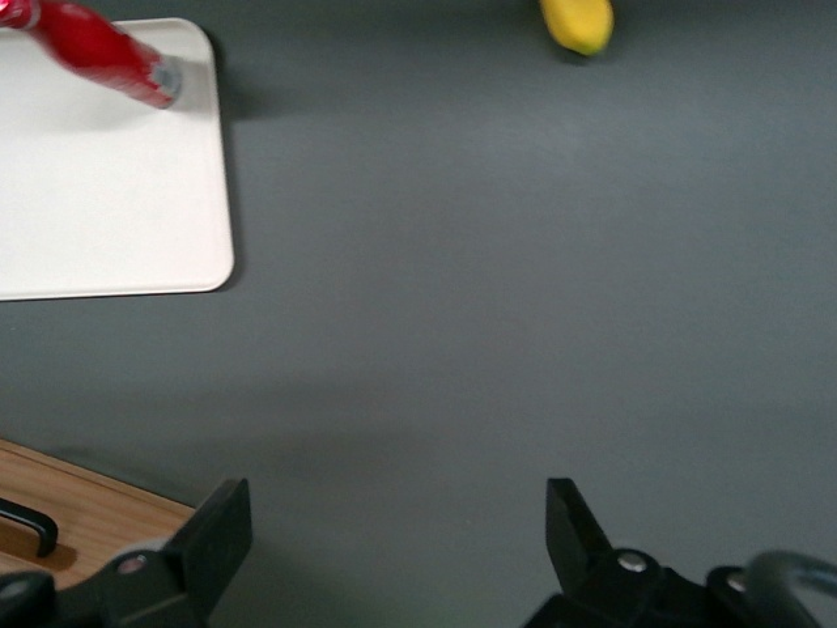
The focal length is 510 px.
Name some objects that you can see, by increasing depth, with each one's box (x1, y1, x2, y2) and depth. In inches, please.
red bottle: [0, 0, 180, 109], 14.8 in
white tray: [0, 20, 233, 300], 20.3 in

